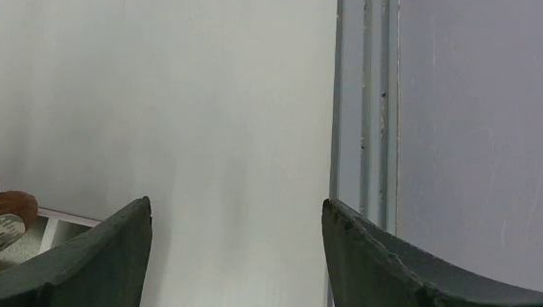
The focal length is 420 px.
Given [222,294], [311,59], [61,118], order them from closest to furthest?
[61,118] → [222,294] → [311,59]

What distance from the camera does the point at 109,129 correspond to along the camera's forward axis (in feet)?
0.919

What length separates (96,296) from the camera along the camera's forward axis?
0.292 ft

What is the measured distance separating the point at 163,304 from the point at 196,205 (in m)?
0.071

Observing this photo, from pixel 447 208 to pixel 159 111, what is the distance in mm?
240

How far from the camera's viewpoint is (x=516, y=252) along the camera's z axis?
0.284 meters

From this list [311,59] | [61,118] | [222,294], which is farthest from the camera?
[311,59]

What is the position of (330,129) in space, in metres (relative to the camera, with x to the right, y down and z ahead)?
(0.047, -0.019, 0.340)

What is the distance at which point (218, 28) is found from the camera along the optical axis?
31.9cm

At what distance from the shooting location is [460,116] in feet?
1.131

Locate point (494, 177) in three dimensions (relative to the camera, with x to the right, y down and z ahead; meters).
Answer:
(0.159, 0.017, 0.308)

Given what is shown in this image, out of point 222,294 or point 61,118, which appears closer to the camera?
point 61,118

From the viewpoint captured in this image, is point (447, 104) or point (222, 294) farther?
point (447, 104)

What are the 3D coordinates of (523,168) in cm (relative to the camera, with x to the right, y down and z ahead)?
(16.7, 1.0, 28.8)

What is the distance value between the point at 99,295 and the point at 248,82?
24.8cm

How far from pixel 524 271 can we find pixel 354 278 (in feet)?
0.740

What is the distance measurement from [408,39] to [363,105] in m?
0.094

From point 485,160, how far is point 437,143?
0.053m

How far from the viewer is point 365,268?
10.0 centimetres

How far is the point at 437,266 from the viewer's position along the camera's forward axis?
8.9cm

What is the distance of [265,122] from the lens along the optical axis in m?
0.321

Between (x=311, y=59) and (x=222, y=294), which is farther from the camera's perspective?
(x=311, y=59)

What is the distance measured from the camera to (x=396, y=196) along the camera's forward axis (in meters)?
0.400
